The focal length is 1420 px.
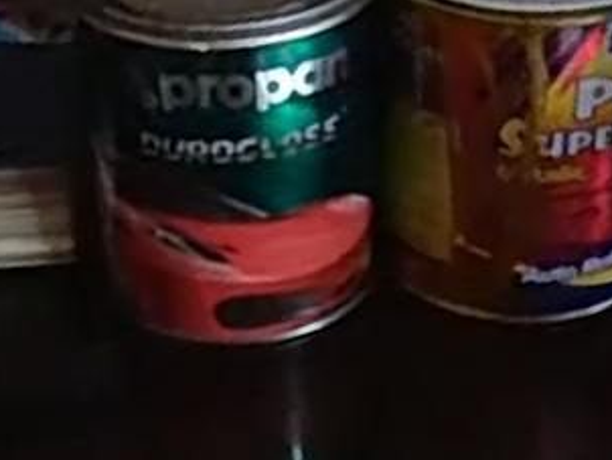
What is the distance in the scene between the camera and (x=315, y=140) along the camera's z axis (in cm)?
50.0

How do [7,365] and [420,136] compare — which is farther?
[7,365]

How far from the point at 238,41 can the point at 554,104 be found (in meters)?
0.111

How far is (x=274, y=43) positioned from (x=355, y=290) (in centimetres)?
11.0

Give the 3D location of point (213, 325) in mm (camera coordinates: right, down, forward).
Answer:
(-34, 36, 530)

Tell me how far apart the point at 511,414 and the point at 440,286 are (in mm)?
119

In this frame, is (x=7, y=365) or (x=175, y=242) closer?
(x=175, y=242)

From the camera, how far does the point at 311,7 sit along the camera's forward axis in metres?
0.479

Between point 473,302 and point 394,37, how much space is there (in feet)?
0.349

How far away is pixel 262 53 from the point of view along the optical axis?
479 millimetres

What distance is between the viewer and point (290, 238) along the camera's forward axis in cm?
51.9

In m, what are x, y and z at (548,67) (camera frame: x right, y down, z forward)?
(0.082, -0.055, 0.484)

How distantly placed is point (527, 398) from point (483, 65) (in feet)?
0.660

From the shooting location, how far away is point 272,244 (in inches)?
20.40

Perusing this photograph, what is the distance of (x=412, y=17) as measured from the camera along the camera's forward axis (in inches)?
19.56

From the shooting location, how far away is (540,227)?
52.0cm

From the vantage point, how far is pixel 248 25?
18.54 inches

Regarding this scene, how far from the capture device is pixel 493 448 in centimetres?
63.9

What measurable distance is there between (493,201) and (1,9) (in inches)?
10.96

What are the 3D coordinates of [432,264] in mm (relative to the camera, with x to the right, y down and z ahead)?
(48, 13, 542)
